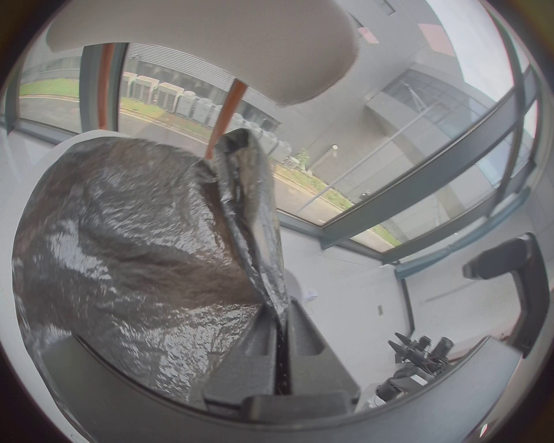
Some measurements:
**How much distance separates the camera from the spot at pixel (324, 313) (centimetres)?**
84.3 cm.

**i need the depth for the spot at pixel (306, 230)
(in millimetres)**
1020 mm.

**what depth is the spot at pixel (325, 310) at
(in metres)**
0.861 m.

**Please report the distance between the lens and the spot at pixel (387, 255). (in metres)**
1.727 m.

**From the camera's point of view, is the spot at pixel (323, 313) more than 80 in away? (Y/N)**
N.

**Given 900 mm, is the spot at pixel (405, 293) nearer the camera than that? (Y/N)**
N.

